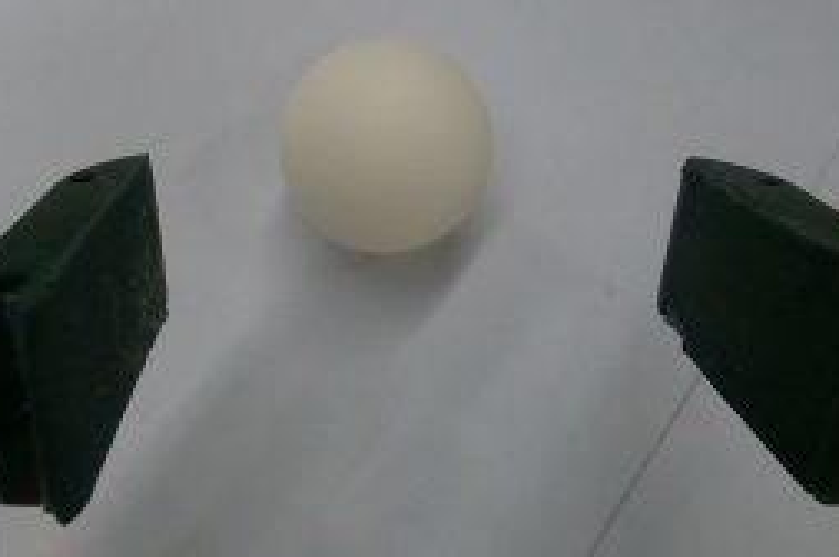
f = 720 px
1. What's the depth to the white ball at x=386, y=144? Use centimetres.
12.0 centimetres.
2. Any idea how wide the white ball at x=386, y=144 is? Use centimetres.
3.6 centimetres.
